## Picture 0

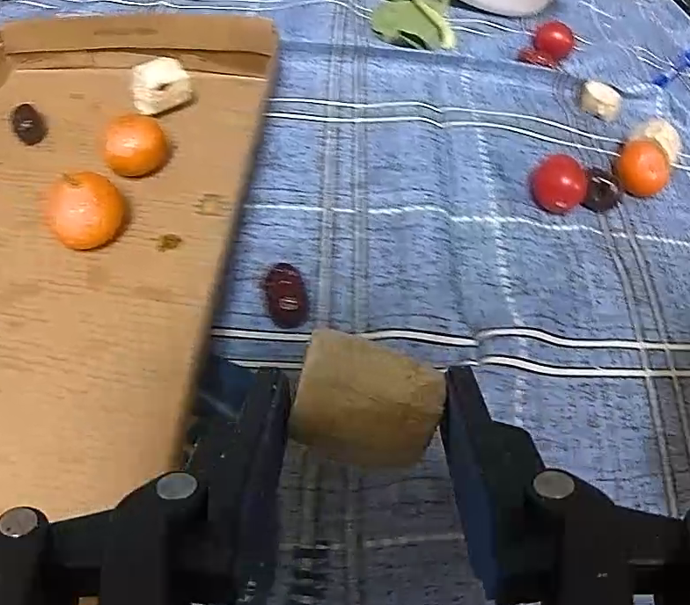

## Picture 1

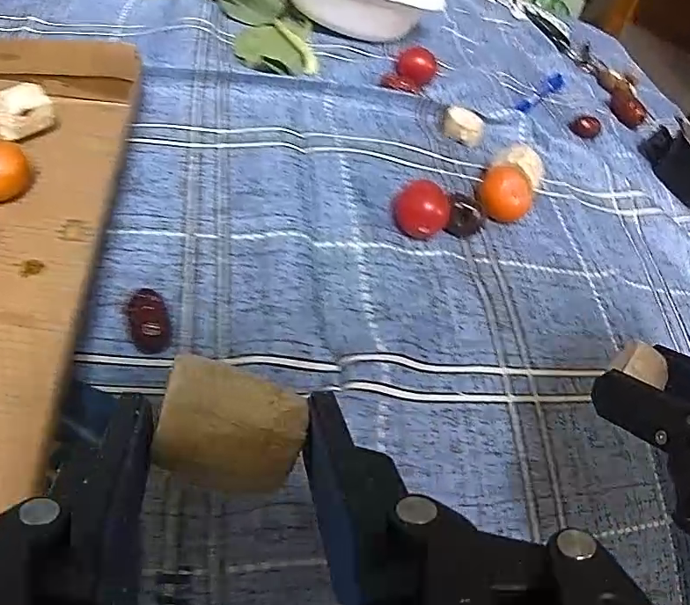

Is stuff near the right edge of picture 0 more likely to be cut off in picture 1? no
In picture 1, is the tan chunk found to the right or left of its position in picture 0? left
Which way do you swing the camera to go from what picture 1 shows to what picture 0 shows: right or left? left
